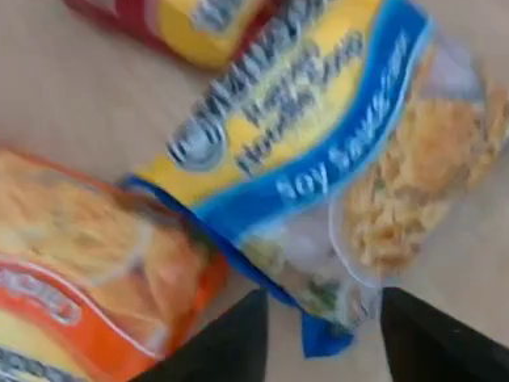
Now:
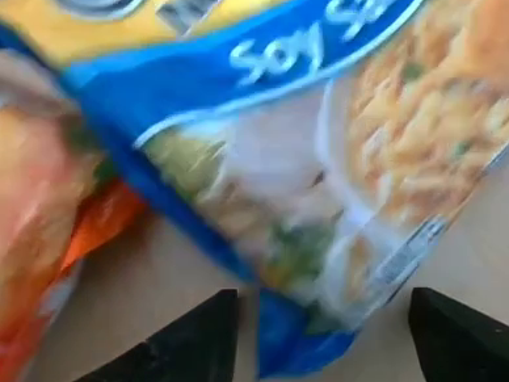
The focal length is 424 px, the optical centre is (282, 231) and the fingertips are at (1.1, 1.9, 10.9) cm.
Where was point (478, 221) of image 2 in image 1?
[431, 259]
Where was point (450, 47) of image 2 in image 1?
[400, 170]
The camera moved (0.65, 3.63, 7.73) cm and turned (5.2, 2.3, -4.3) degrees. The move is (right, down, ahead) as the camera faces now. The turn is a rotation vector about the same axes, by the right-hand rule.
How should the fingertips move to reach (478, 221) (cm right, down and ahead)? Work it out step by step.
In image 1: (431, 259)
Lens distortion: small
Without the rotation = (431, 259) rotated by (-5.2, -2.3, 4.3) degrees = (410, 308)
Shift in y = 308 - 221 = 87 px
Pixels from centre = 308 - 231 = 77 px
Depth = (focal length * move down - pixels from centre * move ahead) / shift = (424 * 3.63 - 77 * 7.73) / 87 = (1539.12 - 595.21) / 87 = 943.91 / 87 = 10.8 cm
Right of the camera = (x - centre x) * depth / focal length = (478 - 282) * 10.8 / 424 = 5.0 cm
Down from the camera = (y - centre y) * depth / focal length = (221 - 231) * 10.8 / 424 = -0.3 cm
Offset = (right, down, depth) - fingertips = (5.0, -0.3, 10.8) - (1.1, 1.9, 10.9) = (3.9, -2.2, -0.1) cm
Would the fingertips close on that exact spot? no
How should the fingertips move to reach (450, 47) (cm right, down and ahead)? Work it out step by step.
In image 1: (400, 170)
Lens distortion: small
Without the rotation = (400, 170) rotated by (-5.2, -2.3, 4.3) degrees = (384, 217)
Shift in y = 217 - 47 = 170 px
Pixels from centre = 217 - 231 = -14 px
Depth = (focal length * move down - pixels from centre * move ahead) / shift = (424 * 3.63 - (-14) * 7.73) / 170 = (1539.12 - (-108.22)) / 170 = 1647.34 / 170 = 9.7 cm
Right of the camera = (x - centre x) * depth / focal length = (450 - 282) * 9.7 / 424 = 3.8 cm
Down from the camera = (y - centre y) * depth / focal length = (47 - 231) * 9.7 / 424 = -4.2 cm
Offset = (right, down, depth) - fingertips = (3.8, -4.2, 9.7) - (1.1, 1.9, 10.9) = (2.7, -6.1, -1.2) cm
Would the fingertips close on that exact spot? no
